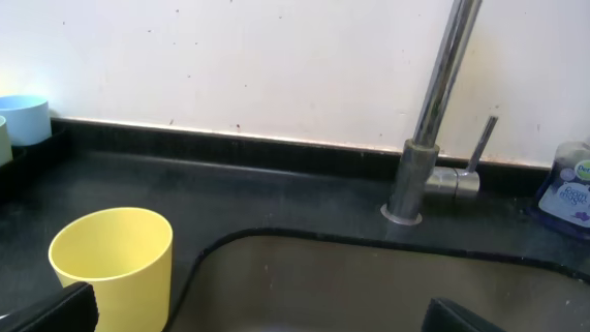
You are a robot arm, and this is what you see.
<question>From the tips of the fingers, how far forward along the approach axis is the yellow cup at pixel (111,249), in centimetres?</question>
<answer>14.0 cm or so.</answer>
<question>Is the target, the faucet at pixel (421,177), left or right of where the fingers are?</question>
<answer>Right, as far as I can tell.</answer>
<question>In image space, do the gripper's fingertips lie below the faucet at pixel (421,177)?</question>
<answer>Yes.</answer>
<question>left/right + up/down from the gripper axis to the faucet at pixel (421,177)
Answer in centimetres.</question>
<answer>In the gripper's own frame, pointing the fingers straight at the faucet at pixel (421,177) calls for a shift of 17.7 cm right and 9.2 cm down.</answer>
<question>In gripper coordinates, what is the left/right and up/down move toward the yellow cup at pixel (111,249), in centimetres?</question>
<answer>It's 12.0 cm left and 9.1 cm down in the gripper's frame.</answer>
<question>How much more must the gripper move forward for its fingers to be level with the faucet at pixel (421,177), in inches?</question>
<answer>10.9 in or so.</answer>
